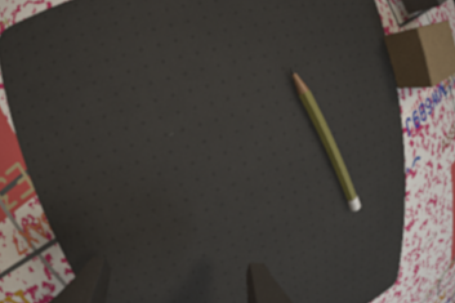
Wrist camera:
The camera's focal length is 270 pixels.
Question: Give the straight-line distance between the box located at x=423, y=56 and the tool tip.
Answer: 20.9 centimetres

Question: Which is the closer one to the gripper tips, the spot at pixel x=70, y=219 or the pencil located at x=326, y=141?
Answer: the spot at pixel x=70, y=219

Question: How far ahead of your fingertips is the spot at pixel x=241, y=186, counting only the way the gripper faces?
Answer: 5.1 centimetres

Question: Which way to the spot at pixel x=241, y=186 from the tool tip, left or right?
Answer: right

